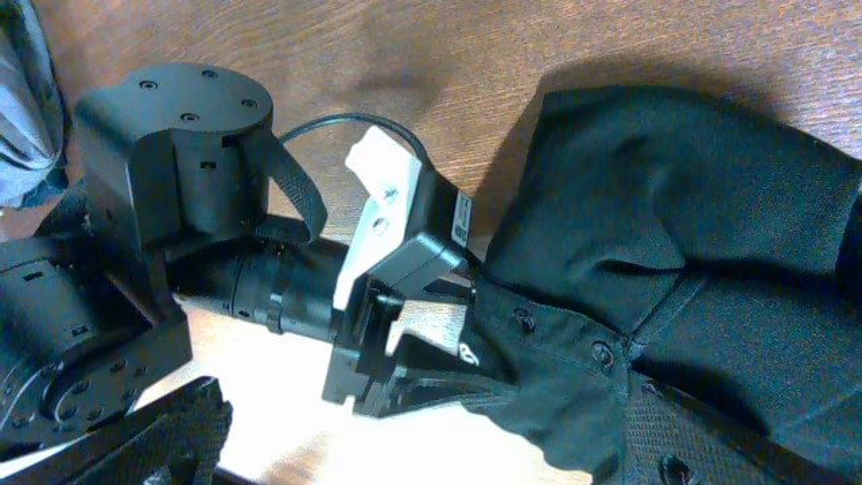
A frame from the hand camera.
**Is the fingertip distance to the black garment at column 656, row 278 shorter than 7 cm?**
No.

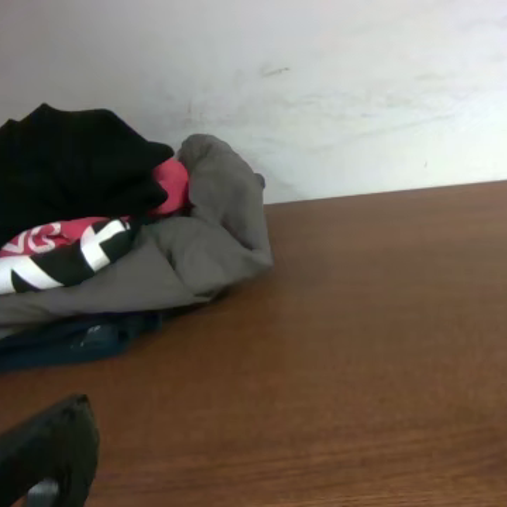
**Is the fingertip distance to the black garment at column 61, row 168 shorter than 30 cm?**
No.

